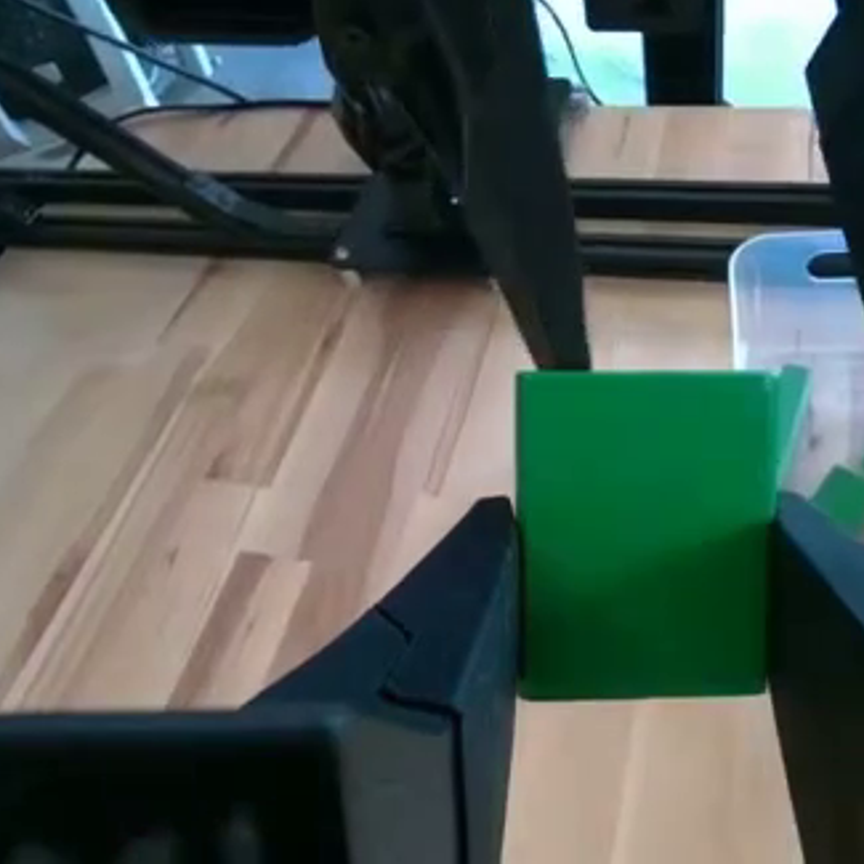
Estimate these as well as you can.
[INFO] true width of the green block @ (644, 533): 2.7 cm
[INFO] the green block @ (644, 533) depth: 9.7 cm
